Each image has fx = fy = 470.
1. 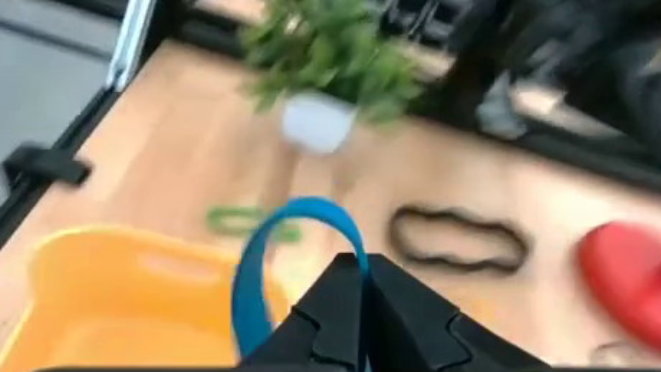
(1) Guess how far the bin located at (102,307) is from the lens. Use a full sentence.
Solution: Measured from the camera, the bin located at (102,307) is 11.1 inches away.
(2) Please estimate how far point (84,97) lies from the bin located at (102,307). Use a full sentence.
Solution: In the real scene, point (84,97) and the bin located at (102,307) are separated by 57.7 inches, point to point.
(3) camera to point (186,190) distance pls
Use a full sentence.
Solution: From the lens, point (186,190) is about 15.2 inches away.
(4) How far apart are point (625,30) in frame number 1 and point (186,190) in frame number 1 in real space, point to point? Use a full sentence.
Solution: Taking depth into account, point (625,30) in frame number 1 and point (186,190) in frame number 1 are 14.0 inches apart.
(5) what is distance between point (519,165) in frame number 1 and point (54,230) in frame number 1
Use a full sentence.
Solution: Measured point to point, point (519,165) in frame number 1 and point (54,230) in frame number 1 are 19.2 inches apart.
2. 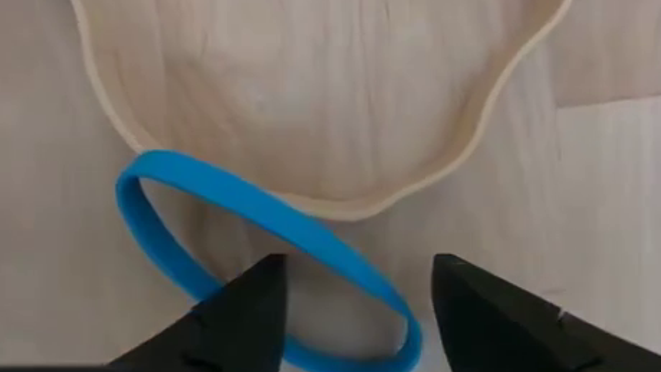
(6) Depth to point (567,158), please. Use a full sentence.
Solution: Along the camera's viewing axis, point (567,158) is 4.6 inches out.
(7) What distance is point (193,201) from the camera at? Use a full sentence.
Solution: Relative to the camera, point (193,201) sits at a depth of 4.1 inches.
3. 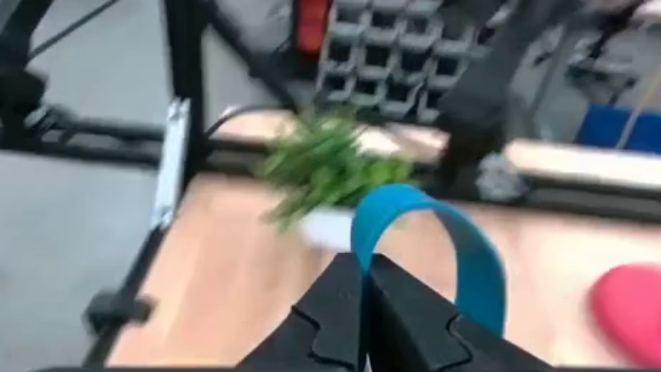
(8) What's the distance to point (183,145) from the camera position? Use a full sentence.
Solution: From where the picture was taken, point (183,145) is about 21.9 inches away.
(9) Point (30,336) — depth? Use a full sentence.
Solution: The z-distance from the camera to point (30,336) is 48.6 inches.
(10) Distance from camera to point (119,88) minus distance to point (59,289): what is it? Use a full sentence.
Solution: Along the depth axis, point (119,88) lies beyond point (59,289) by 38.4 inches.
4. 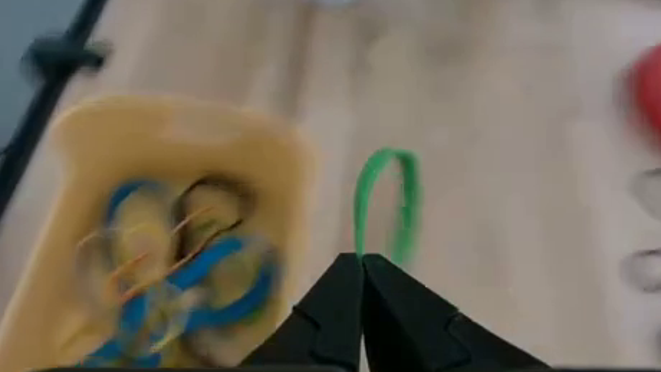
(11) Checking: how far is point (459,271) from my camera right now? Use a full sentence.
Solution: The camera is separated from point (459,271) by 12.8 inches.
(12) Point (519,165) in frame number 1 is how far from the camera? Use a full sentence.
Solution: Point (519,165) in frame number 1 appears at a camera distance of 22.1 inches.
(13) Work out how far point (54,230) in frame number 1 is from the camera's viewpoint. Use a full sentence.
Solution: The distance from the camera to point (54,230) in frame number 1 is 12.8 inches.
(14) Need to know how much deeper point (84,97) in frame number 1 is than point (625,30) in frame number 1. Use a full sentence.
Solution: Seen from the camera, point (84,97) in frame number 1 lies further off than point (625,30) in frame number 1 by about 46.5 inches.
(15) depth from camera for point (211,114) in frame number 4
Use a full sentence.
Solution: Looking through the camera, point (211,114) in frame number 4 is about 10.3 inches away.
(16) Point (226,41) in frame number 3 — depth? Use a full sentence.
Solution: From the lens, point (226,41) in frame number 3 is about 20.4 inches away.
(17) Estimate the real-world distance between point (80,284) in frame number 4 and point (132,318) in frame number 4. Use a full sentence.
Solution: The real-world distance between point (80,284) in frame number 4 and point (132,318) in frame number 4 is approximately 1.8 inches.
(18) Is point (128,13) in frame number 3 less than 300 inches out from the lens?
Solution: Yes.
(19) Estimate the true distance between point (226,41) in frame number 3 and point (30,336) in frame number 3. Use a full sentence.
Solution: Point (226,41) in frame number 3 and point (30,336) in frame number 3 sit about 45.7 inches from each other.
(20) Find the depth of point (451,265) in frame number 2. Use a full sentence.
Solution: The range from the camera to point (451,265) in frame number 2 is 3.9 inches.
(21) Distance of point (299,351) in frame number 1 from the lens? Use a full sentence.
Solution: The scene depth at point (299,351) in frame number 1 is 2.4 inches.
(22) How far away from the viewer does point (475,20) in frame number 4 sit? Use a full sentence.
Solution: The distance from the camera to point (475,20) in frame number 4 comes out to 18.0 inches.
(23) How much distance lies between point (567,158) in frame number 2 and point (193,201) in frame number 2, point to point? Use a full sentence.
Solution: distance from point (567,158) in frame number 2 to point (193,201) in frame number 2 is roughly 3.6 inches
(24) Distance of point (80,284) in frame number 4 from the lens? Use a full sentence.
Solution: Point (80,284) in frame number 4 appears at a camera distance of 10.7 inches.
